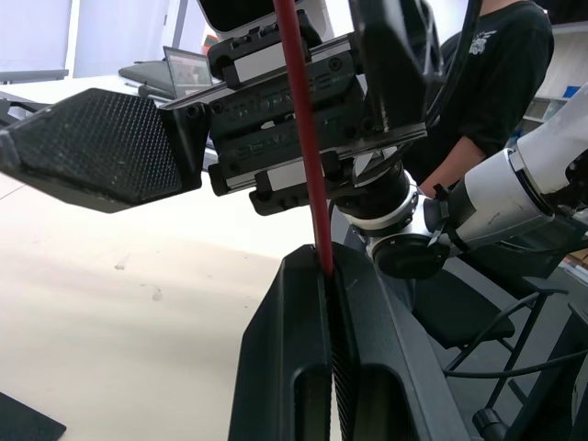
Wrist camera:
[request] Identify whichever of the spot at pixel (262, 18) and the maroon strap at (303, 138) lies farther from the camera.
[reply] the spot at pixel (262, 18)
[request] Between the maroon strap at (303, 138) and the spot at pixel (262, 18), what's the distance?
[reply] about 8.0 centimeters
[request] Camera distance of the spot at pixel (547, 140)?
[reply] about 24.8 centimeters
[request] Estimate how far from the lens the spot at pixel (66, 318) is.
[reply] about 27.1 centimeters
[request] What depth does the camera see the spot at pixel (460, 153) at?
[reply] about 89.7 centimeters
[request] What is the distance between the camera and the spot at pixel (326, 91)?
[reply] about 11.8 centimeters
